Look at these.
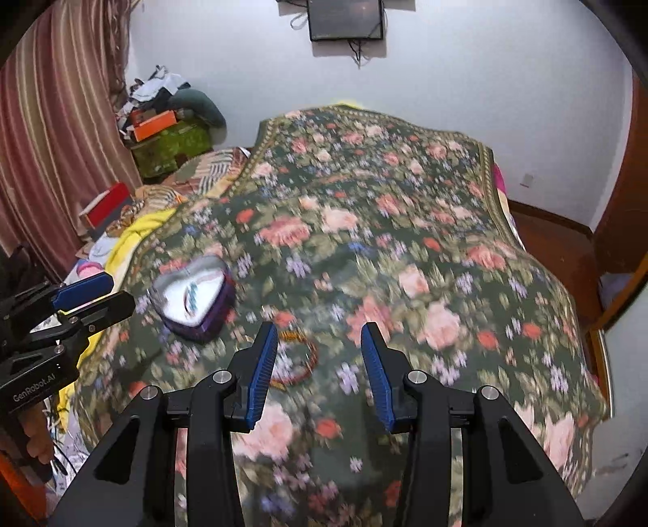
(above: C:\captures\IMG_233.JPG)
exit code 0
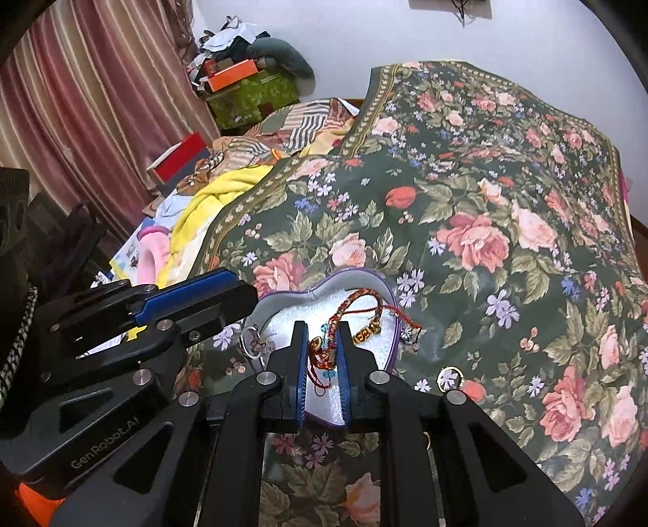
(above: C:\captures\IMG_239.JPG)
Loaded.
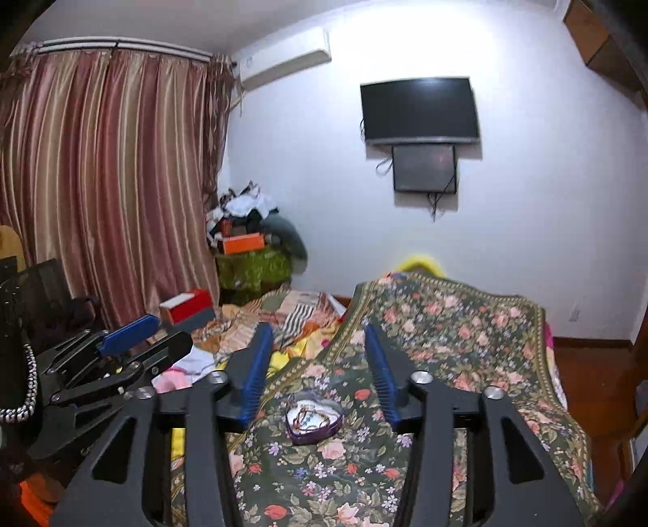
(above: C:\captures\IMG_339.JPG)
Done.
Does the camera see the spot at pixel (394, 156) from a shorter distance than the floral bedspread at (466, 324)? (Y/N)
N

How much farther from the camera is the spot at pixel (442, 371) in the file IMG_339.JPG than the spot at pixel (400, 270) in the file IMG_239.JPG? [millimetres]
306 mm

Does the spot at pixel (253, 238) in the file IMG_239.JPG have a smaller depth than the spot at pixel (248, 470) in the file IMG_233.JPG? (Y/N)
N

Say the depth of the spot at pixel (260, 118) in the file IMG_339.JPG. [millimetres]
1851 mm

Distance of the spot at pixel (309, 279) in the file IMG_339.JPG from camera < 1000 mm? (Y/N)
N

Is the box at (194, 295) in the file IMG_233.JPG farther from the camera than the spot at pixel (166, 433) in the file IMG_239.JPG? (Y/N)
Y

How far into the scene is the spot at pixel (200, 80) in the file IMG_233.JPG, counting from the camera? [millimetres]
1253 mm

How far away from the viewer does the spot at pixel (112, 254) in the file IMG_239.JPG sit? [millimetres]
1299 mm

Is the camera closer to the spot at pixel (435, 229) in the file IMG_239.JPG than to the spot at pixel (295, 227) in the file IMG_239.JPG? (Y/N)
Y

